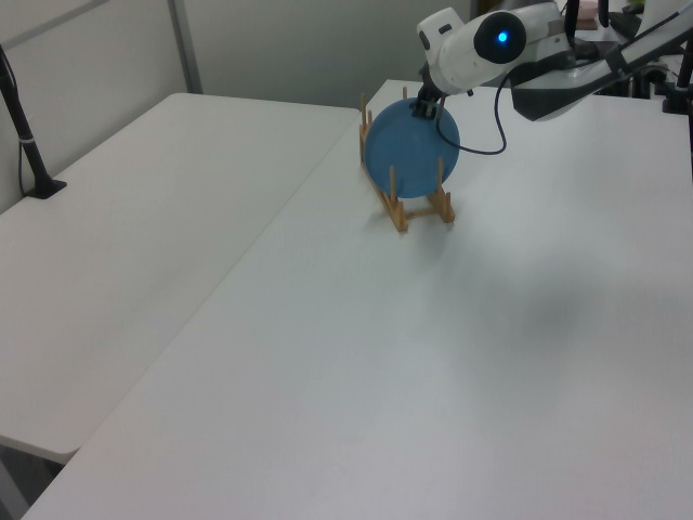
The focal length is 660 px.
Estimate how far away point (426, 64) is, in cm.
111.5
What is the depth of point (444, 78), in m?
1.03
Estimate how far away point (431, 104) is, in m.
1.16
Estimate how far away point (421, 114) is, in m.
1.16
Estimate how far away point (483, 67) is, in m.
0.93
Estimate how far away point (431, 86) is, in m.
1.11
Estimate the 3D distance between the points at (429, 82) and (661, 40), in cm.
36.0
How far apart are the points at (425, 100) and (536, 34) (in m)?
0.28
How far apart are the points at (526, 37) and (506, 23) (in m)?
0.04
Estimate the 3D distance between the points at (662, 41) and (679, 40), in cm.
2.2
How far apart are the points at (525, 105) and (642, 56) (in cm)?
16.9
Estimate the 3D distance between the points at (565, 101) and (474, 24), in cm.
17.8
